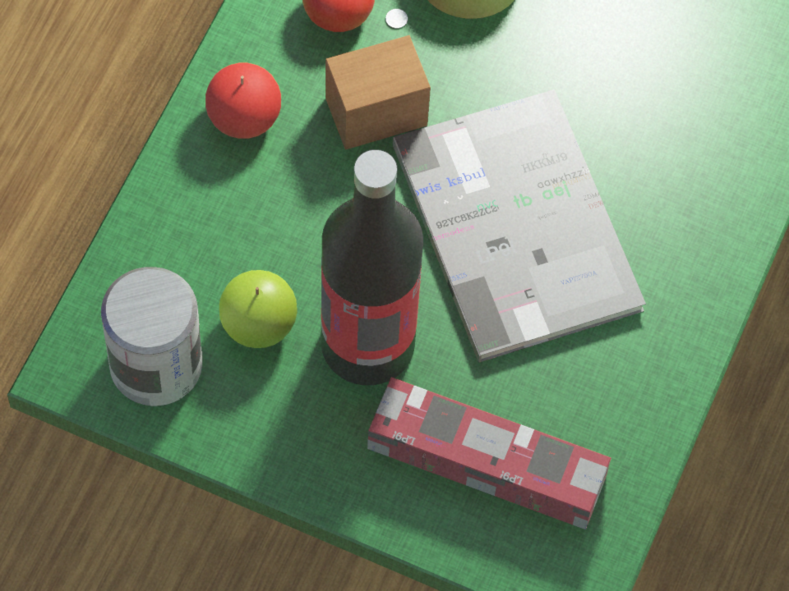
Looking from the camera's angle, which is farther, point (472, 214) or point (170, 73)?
point (170, 73)

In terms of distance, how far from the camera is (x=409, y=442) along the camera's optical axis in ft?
7.148

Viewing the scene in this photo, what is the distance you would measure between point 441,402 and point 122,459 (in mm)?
743

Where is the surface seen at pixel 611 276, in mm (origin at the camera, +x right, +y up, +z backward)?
(176, 16, -2272)

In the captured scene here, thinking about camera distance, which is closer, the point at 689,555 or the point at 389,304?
the point at 389,304

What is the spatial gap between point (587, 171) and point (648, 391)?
197 mm

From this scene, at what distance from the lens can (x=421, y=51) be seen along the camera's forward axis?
2374mm

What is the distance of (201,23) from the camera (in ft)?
10.115

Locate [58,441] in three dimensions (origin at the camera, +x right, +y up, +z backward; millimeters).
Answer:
(-344, -150, -2868)

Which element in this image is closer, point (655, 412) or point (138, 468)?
point (655, 412)

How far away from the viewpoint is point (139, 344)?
2131mm

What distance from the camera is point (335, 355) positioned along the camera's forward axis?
221.3 centimetres

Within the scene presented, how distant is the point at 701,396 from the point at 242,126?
1.423ft

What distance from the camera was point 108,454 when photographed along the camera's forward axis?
9.393 feet

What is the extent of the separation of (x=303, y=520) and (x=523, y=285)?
0.871 feet

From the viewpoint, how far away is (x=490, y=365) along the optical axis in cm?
225.1

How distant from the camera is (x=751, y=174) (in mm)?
2332
